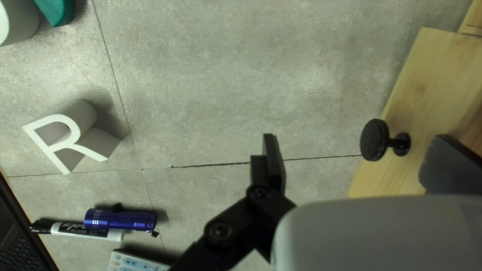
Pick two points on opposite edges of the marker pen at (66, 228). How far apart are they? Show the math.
Real span: about 12.1 cm
Opposite edges: (31, 225), (123, 234)
Span in pixels = sqrt((123 - 31)^2 + (234 - 225)^2) = 92 px
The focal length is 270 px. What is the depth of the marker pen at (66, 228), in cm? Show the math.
Distance from the camera = focal length * real span / span in pixels = 270 * 12.1 / 92 = 35.5 cm
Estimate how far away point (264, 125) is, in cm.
31.6
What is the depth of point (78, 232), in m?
0.37
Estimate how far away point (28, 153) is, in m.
0.32
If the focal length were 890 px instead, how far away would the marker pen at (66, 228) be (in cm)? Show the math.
Distance from the camera = focal length * real span / span in pixels = 890 * 12.1 / 92 = 117.1 cm
